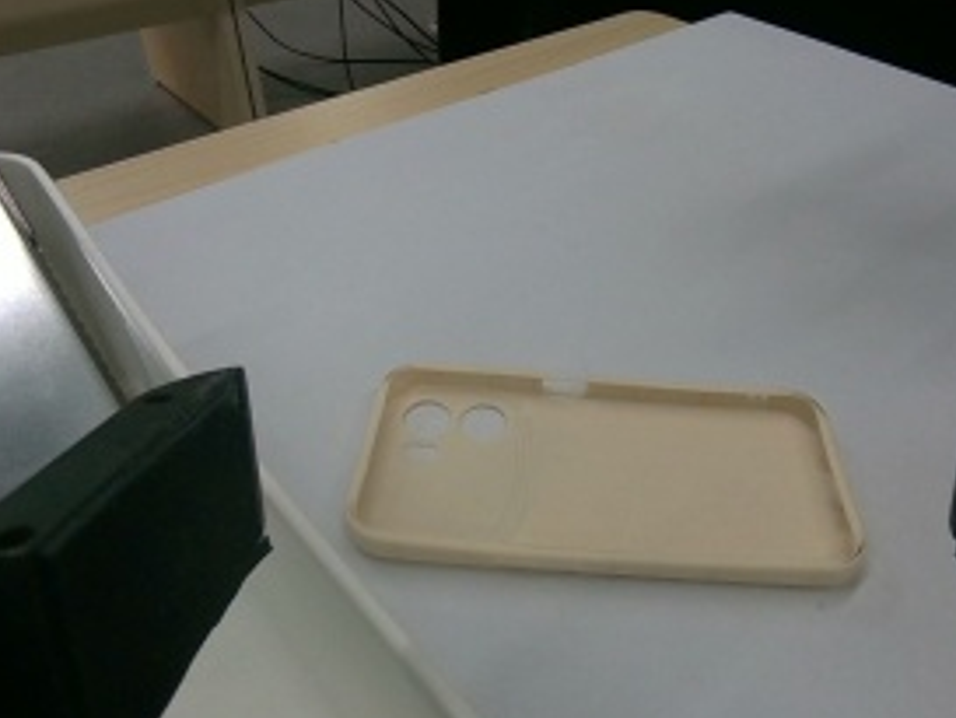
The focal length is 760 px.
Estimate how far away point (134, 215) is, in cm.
37.9
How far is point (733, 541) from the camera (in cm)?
25.0
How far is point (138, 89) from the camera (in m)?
2.053
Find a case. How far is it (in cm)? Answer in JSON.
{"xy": [611, 481], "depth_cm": 26.6}
